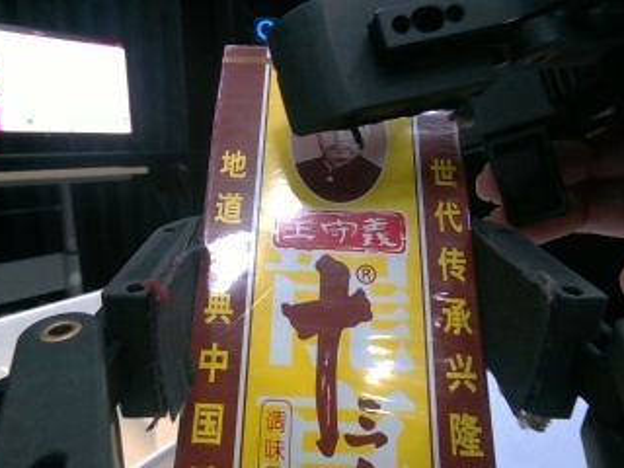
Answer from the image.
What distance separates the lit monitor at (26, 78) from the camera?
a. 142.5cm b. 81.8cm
a.
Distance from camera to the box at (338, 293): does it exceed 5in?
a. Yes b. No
b.
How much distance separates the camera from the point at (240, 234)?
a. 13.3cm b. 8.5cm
b.
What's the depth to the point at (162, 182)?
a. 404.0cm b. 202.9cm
b.
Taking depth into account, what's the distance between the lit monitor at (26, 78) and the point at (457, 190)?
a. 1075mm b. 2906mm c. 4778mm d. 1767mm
d.
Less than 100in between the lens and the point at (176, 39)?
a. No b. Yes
b.
